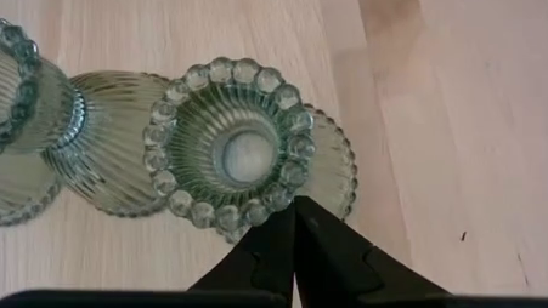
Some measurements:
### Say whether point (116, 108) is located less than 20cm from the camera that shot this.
Yes.

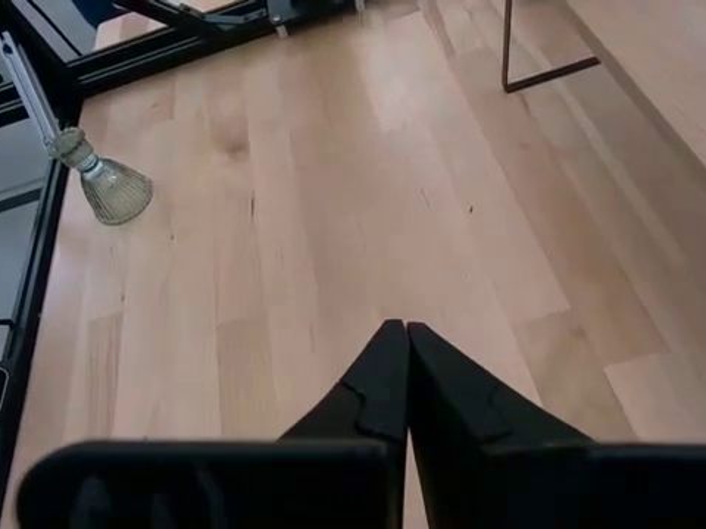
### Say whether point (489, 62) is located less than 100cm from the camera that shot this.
Yes.

